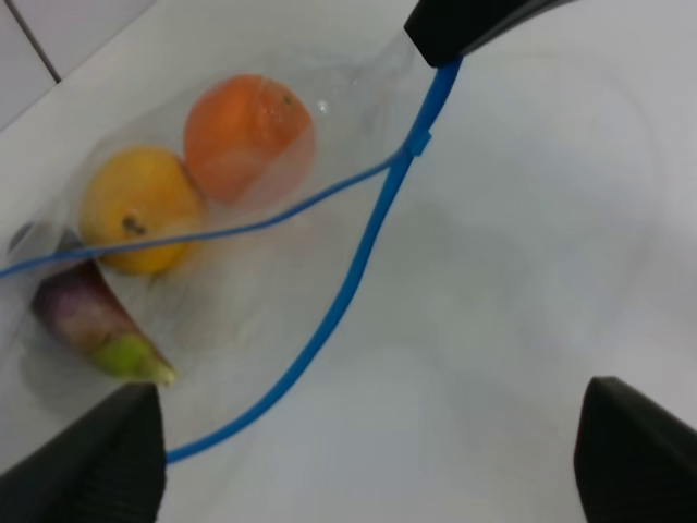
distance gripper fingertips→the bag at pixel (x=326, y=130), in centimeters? roughly 36.0 cm
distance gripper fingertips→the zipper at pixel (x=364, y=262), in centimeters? roughly 28.4 cm
